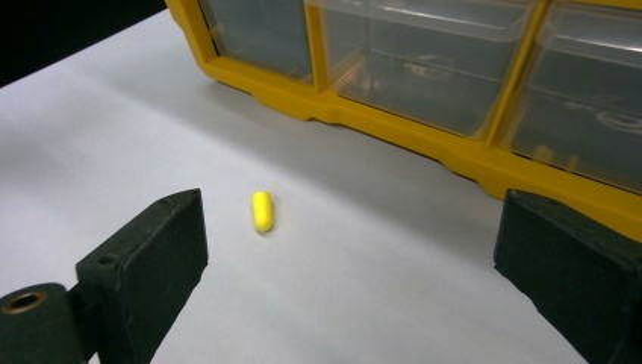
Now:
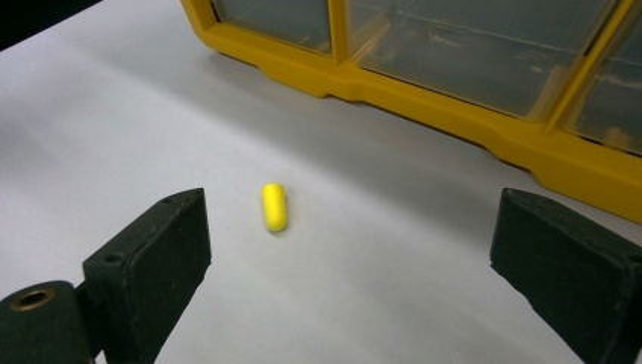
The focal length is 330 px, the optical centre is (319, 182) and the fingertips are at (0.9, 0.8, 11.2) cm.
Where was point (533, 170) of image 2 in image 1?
[479, 181]
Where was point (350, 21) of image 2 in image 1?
[329, 56]
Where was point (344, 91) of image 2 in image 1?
[324, 115]
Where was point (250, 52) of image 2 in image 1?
[245, 81]
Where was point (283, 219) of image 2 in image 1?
[270, 221]
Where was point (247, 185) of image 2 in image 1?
[239, 194]
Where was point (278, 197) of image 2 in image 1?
[266, 202]
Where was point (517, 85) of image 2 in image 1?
[465, 110]
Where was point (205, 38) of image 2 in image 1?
[206, 69]
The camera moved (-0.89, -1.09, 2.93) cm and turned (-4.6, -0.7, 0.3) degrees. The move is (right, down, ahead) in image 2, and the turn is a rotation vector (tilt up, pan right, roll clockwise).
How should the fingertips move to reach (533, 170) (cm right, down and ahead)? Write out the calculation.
Match in image 1: (479, 181)
Lens distortion: small
Corrected for the turn = (479, 181) rotated by (4.6, 0.7, -0.3) degrees = (485, 153)
Disparity in x = 485 − 533 = -48 px
Pixels from centre = 485 − 319 = 166 px
Depth = (focal length × move right − pixels from centre × move ahead) ÷ disparity = (330 × (-0.89) − 166 × 2.93) ÷ (-48) = (-293.7 − 486.38) ÷ (-48) = -780.08 ÷ (-48) = 16.3 cm
Right of the camera = (x − centre x) × depth ÷ focal length = (533 − 319) × 16.3 ÷ 330 = 10.6 cm
Down from the camera = (y − centre y) × depth ÷ focal length = (170 − 182) × 16.3 ÷ 330 = -0.6 cm
From the fingertips = (right, down, depth) − fingertips = (10.6, -0.6, 16.3) − (0.9, 0.8, 11.2) = (9.7, -1.4, 5.1) cm
Between the fingers? no
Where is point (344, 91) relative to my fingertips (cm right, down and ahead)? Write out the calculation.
Match in image 1: (324, 115)
Lens distortion: small
Corrected for the turn = (324, 115) rotated by (4.6, 0.7, -0.3) degrees = (328, 87)
Disparity in x = 328 − 344 = -16 px
Pixels from centre = 328 − 319 = 9 px
Depth = (focal length × move right − pixels from centre × move ahead) ÷ disparity = (330 × (-0.89) − 9 × 2.93) ÷ (-16) = (-293.7 − 26.37) ÷ (-16) = -320.07 ÷ (-16) = 20.0 cm
Right of the camera = (x − centre x) × depth ÷ focal length = (344 − 319) × 20.0 ÷ 330 = 1.5 cm
Down from the camera = (y − centre y) × depth ÷ focal length = (91 − 182) × 20.0 ÷ 330 = -5.5 cm
From the fingertips = (right, down, depth) − fingertips = (1.5, -5.5, 20.0) − (0.9, 0.8, 11.2) = (0.6, -6.3, 8.8) cm
Between the fingers? no
